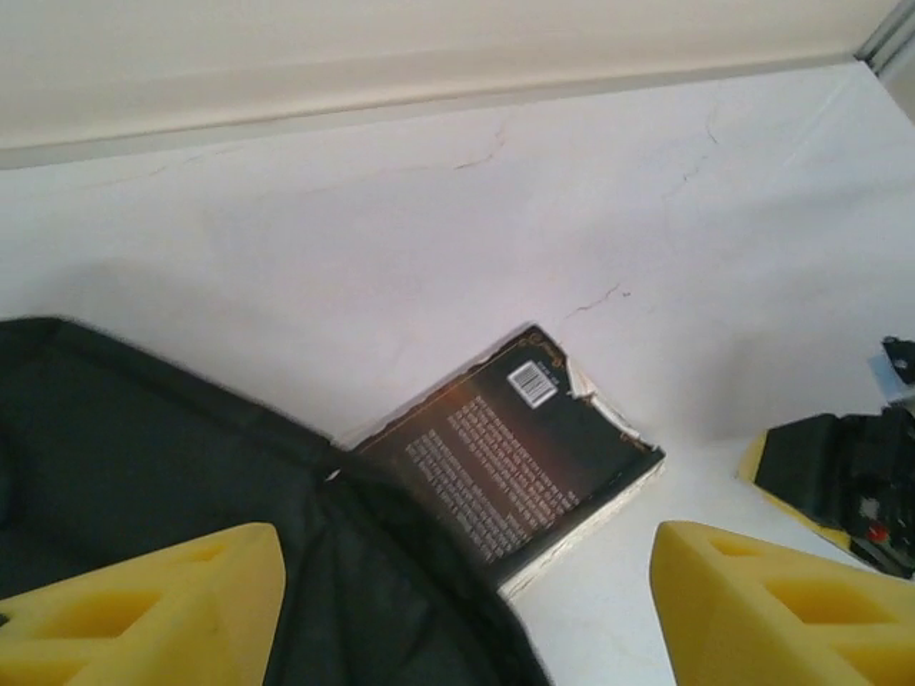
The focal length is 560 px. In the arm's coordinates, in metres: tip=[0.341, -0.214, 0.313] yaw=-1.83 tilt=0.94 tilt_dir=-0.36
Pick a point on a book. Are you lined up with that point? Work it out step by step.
Book: at (516, 453)
Spot straight below the gripper: (408, 608)
Gap right in the image ≈ 0.074 m
Gap up in the image ≈ 0.100 m
Image right, in the arm's axes = (cos(yaw), sin(yaw)) = (cos(-1.83), sin(-1.83)) = (-0.256, -0.967)
Image up, in the arm's axes = (-sin(yaw), cos(yaw)) = (0.967, -0.256)
Move = gap right × image right + gap up × image up = 0.074 × (-0.256, -0.967) + 0.100 × (0.967, -0.256) = (0.078, -0.097) m
Goal = tip + move = (0.341, -0.214) + (0.078, -0.097) = (0.419, -0.311) m
Distance to move = √(0.078² + (-0.097)²) = 0.124 m
Lined up (within 0.02 m)? 0.124 ≥ 0.02, so no
